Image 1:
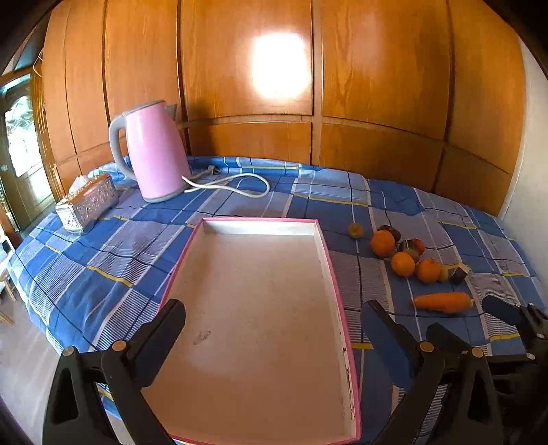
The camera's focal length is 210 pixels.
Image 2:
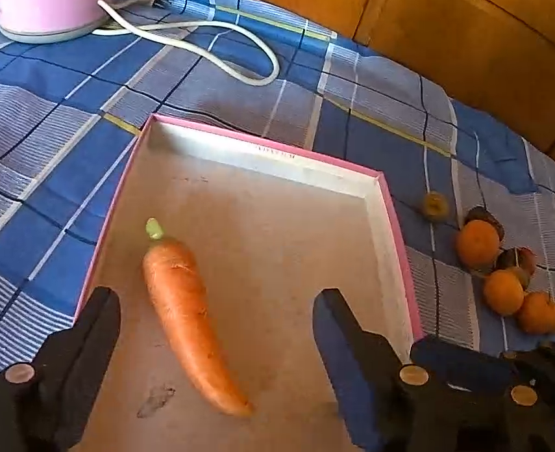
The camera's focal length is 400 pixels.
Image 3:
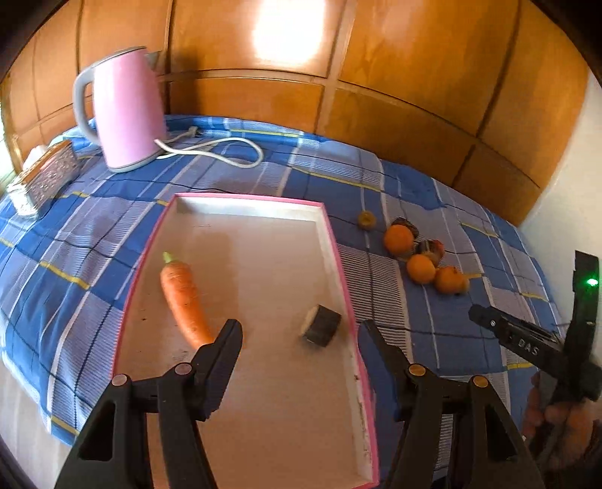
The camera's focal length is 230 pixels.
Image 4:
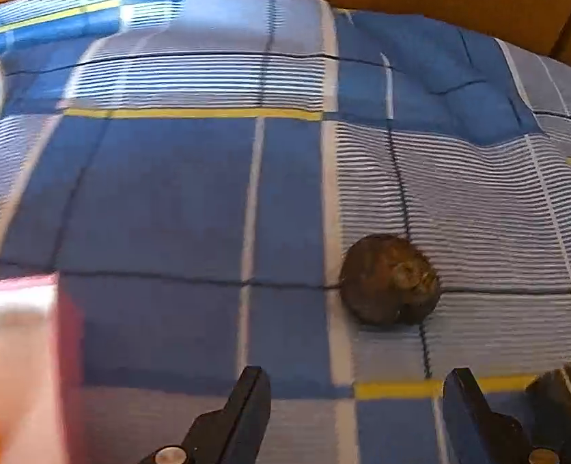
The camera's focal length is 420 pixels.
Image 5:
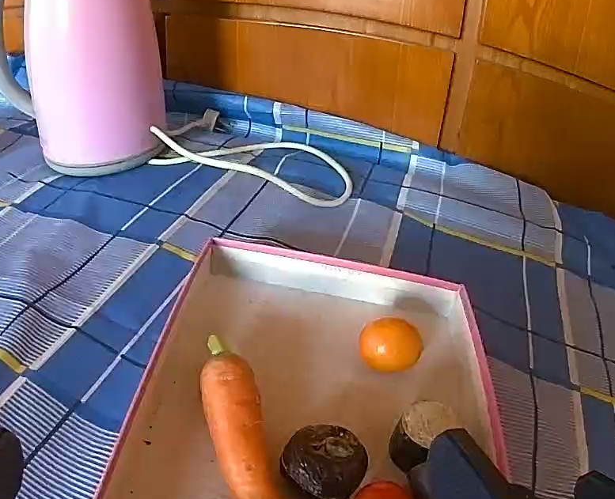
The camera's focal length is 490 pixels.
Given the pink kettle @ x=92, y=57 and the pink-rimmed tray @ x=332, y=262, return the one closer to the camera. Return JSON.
{"result": "pink-rimmed tray"}
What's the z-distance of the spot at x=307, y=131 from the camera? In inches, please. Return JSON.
{"result_in": 23.0}
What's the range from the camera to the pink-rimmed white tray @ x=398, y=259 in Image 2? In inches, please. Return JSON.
{"result_in": 10.3}
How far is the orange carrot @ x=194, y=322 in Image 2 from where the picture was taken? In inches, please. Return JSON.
{"result_in": 7.3}
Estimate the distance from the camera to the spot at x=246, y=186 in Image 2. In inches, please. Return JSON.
{"result_in": 11.4}
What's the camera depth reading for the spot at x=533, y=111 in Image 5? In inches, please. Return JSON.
{"result_in": 20.3}
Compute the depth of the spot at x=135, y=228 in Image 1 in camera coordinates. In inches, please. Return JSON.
{"result_in": 14.4}
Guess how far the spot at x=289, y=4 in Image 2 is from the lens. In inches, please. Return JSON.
{"result_in": 18.7}
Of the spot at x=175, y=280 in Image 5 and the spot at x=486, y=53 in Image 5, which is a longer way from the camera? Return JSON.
{"result": "spot at x=486, y=53 in Image 5"}
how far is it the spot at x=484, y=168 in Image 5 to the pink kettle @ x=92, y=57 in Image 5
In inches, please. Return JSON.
{"result_in": 17.4}
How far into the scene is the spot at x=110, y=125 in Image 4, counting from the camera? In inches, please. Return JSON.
{"result_in": 9.0}
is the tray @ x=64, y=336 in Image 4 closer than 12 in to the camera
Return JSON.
{"result": true}
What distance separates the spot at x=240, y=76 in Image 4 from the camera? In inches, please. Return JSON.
{"result_in": 9.8}
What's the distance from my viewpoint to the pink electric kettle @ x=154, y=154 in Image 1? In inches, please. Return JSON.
{"result_in": 15.3}
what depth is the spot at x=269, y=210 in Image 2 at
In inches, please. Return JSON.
{"result_in": 11.1}
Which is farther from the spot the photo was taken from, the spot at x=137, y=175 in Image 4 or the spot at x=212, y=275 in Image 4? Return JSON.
{"result": "spot at x=137, y=175 in Image 4"}
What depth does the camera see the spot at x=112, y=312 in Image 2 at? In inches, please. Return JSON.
{"result_in": 4.1}
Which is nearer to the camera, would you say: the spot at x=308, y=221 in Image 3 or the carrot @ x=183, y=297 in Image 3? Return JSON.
{"result": "carrot @ x=183, y=297 in Image 3"}
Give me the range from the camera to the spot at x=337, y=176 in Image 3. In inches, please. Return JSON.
{"result_in": 15.2}
